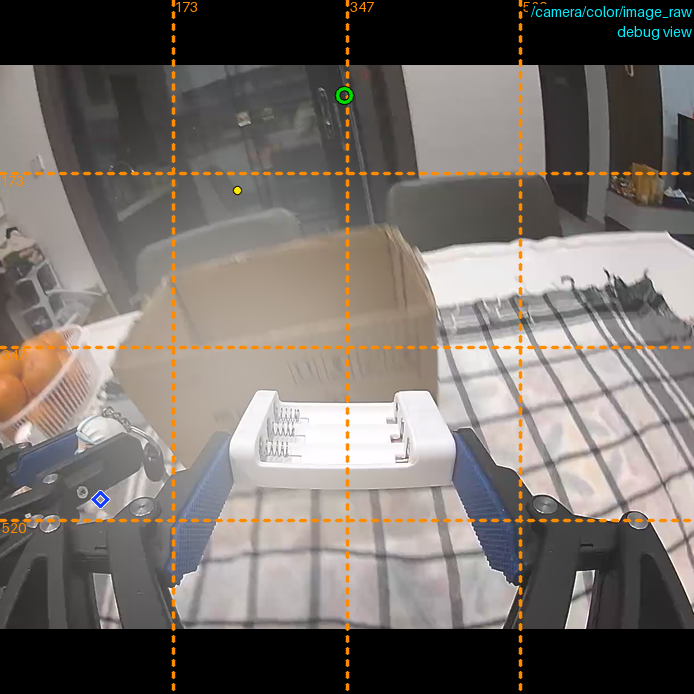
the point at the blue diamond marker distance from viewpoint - 29.2 cm
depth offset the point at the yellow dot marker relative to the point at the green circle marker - 24.4 cm
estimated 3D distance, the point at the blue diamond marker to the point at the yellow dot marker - 141.2 cm
